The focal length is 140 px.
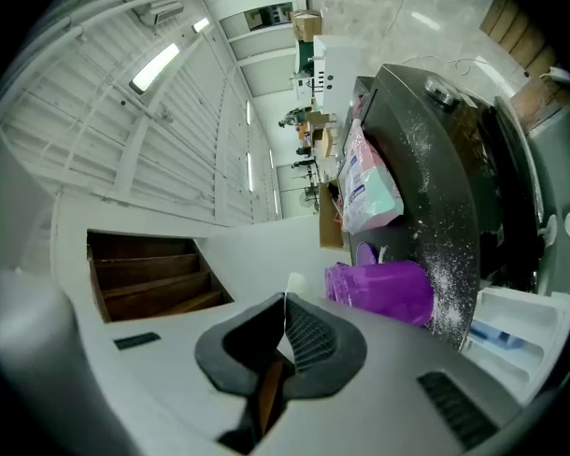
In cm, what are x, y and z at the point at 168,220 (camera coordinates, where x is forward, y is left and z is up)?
(121.3, 119.3, 6.8)

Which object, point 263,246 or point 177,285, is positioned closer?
point 177,285

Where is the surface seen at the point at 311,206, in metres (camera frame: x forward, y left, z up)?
(5.052, -0.971, 0.804)

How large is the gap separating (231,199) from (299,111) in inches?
131.63

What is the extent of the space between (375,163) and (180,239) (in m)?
1.997

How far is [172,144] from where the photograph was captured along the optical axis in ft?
4.789

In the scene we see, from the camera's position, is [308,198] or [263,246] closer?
[263,246]

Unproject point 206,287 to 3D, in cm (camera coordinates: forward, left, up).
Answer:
(145.1, 91.5, -69.0)

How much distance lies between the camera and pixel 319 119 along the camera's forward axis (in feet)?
10.142

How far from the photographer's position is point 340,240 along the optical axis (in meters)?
1.059

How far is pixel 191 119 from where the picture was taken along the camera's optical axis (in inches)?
69.05

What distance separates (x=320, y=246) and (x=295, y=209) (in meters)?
4.095

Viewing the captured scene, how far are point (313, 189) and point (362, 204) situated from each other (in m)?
5.187

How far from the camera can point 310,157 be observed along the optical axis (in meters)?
5.197

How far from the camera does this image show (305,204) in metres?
5.084

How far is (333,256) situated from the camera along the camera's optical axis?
1.582 metres

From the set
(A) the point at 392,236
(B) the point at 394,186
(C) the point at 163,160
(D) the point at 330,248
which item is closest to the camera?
(B) the point at 394,186

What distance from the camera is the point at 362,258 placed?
0.457m

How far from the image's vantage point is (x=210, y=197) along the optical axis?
2.322 m

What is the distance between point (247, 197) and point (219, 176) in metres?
1.385

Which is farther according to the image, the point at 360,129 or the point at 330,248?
the point at 330,248

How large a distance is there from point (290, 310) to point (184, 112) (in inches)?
114.38

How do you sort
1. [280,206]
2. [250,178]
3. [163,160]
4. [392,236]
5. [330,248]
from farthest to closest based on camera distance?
1. [280,206]
2. [250,178]
3. [163,160]
4. [330,248]
5. [392,236]
